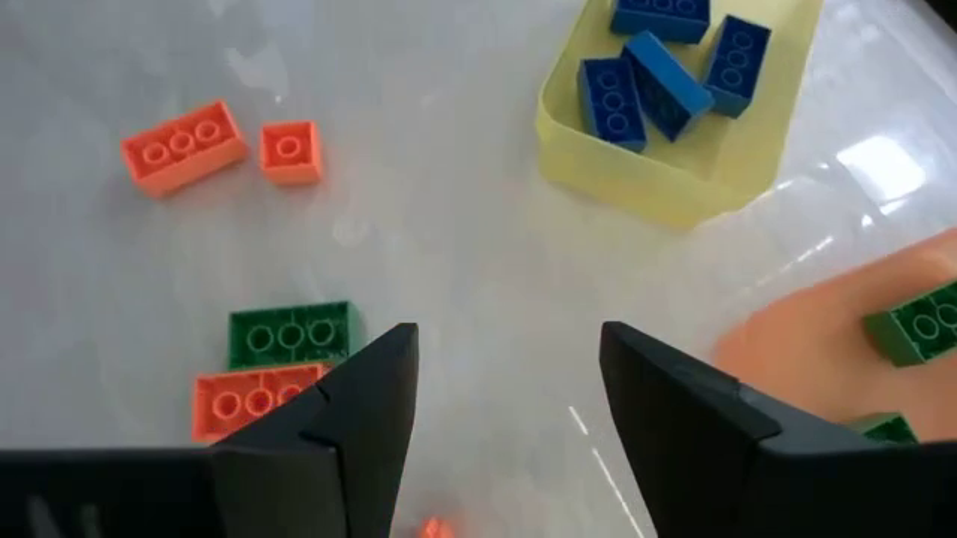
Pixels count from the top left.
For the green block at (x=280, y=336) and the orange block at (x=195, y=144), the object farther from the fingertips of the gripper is the orange block.
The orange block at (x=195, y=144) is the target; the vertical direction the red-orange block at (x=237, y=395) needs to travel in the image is up.
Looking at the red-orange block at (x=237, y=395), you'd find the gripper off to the right in this shot.
